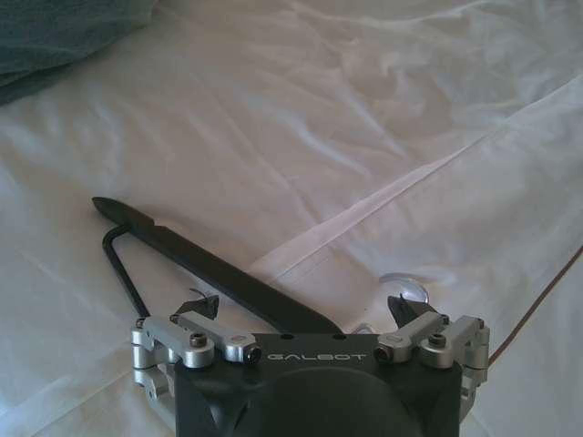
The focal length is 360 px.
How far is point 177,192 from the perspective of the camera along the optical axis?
1.137 feet

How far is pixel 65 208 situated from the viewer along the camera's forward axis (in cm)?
31.3

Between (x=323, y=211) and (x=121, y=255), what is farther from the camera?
(x=323, y=211)

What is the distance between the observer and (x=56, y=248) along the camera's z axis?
0.974 ft

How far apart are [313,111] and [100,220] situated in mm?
265

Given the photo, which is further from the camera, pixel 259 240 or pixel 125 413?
pixel 259 240

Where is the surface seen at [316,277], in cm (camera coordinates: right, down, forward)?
(2.8, 5.4, 33.7)

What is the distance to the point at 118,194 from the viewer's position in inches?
13.06

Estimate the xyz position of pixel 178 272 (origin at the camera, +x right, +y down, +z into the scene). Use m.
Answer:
(-0.097, 0.046, 0.316)

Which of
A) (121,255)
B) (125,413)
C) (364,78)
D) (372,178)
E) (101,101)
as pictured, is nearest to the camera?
(125,413)

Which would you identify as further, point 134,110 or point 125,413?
point 134,110

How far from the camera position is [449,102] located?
544 mm

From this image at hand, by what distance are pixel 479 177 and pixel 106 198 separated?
0.425 m

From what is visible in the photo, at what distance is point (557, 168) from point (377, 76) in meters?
0.280

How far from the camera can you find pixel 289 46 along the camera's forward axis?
1.534 feet

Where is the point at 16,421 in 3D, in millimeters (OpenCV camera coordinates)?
(-184, 137, 240)

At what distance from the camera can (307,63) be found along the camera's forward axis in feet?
1.523

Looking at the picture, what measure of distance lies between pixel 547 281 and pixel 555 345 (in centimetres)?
6.9

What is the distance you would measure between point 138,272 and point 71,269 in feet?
0.171

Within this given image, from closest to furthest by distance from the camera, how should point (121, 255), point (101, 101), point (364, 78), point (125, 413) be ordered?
point (125, 413) < point (121, 255) < point (101, 101) < point (364, 78)

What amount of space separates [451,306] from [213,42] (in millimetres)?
399

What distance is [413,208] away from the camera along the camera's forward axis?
39.4 centimetres

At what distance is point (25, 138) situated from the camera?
327mm
